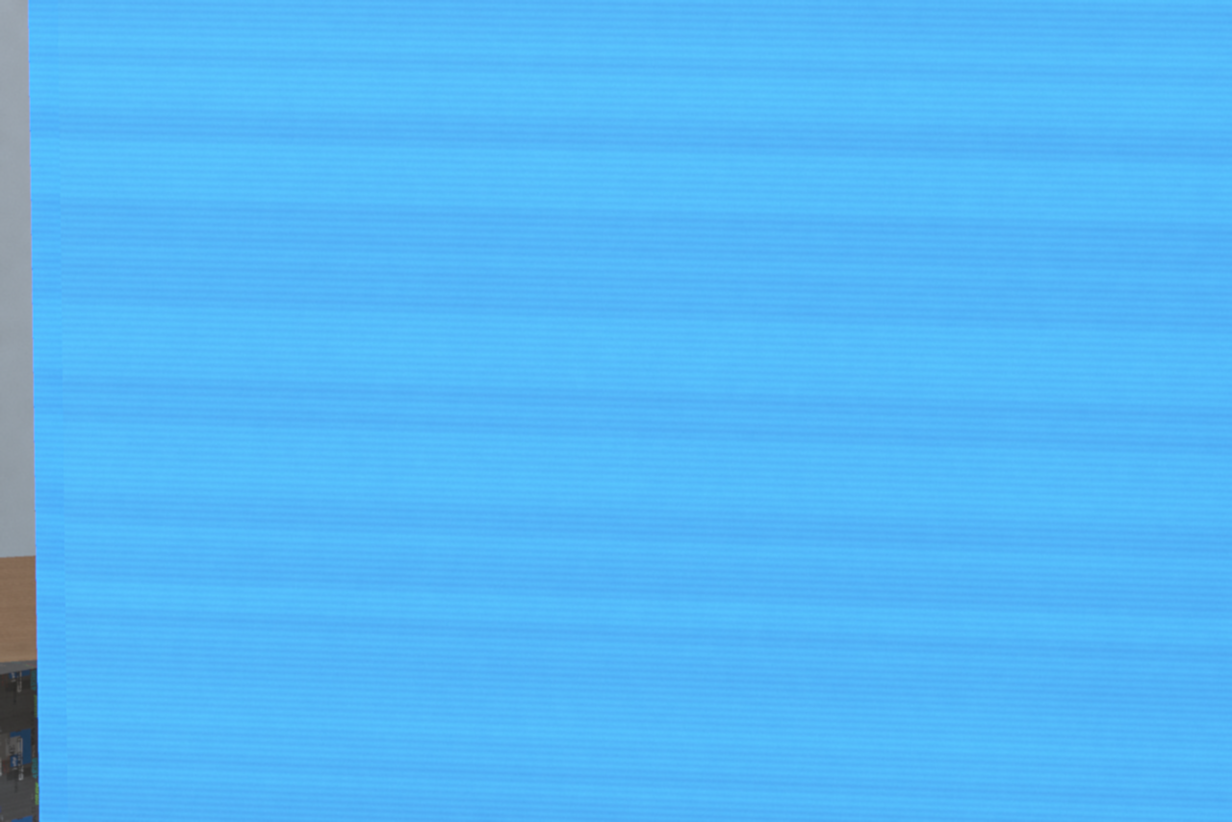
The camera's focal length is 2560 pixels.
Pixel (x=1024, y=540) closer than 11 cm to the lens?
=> No.
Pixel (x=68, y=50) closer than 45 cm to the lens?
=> Yes.
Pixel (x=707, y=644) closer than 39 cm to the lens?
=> Yes.
